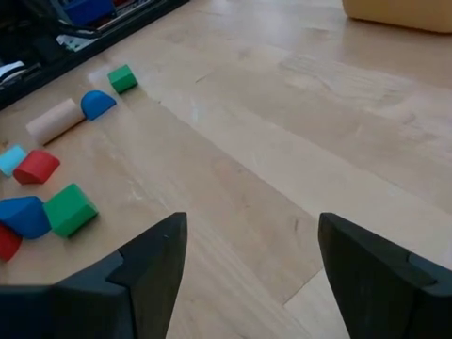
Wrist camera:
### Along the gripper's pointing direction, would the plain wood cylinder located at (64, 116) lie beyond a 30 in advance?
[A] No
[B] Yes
A

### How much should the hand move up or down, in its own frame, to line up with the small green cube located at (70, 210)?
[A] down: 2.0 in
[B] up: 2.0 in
A

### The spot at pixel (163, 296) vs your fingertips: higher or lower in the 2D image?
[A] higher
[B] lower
B

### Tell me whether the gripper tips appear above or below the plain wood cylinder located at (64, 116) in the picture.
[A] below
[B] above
A

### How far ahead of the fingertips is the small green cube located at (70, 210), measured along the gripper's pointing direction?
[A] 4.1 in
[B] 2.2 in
A

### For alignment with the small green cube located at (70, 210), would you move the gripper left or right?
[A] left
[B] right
A

